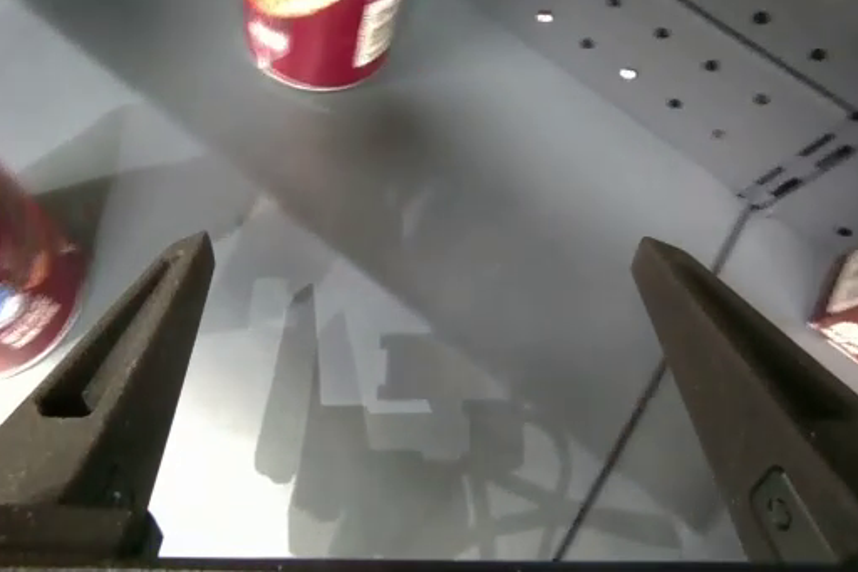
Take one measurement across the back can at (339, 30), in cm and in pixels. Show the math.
Physical size ≈ 6.6 cm
Edge pixels: (245, 30), (392, 30)
Size in the image = 392 - 245 = 147 px
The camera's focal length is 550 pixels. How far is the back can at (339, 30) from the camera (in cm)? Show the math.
Distance from the camera = focal length · physical size / size in the image = 550 · 6.6 / 147 = 24.7 cm
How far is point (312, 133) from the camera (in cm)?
25.2
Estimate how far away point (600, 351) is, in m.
0.230
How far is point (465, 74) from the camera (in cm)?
28.6
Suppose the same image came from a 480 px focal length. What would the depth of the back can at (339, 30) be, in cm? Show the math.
Distance from the camera = focal length · physical size / size in the image = 480 · 6.6 / 147 = 21.6 cm
